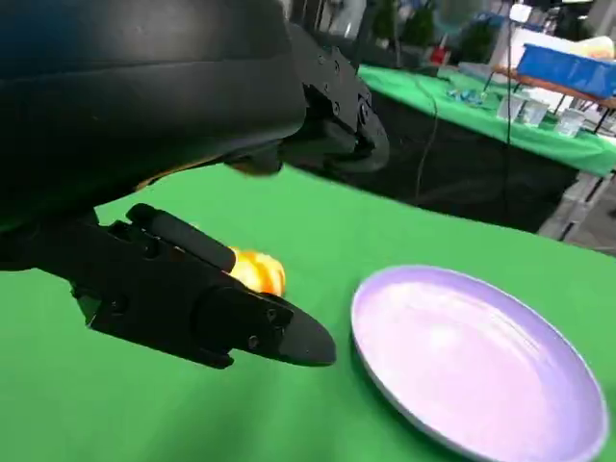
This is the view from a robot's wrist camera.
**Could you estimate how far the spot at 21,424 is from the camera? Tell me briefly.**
Close to 0.21 m.

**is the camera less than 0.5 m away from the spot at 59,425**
yes

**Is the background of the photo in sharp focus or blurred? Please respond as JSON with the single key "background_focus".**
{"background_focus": "blurred"}

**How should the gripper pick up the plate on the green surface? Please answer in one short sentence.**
It should grasp the plate gently by its raised rim and keep it level.

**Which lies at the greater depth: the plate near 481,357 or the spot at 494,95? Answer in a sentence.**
My answer is the spot at 494,95.

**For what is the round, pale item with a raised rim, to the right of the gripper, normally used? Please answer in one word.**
Serving

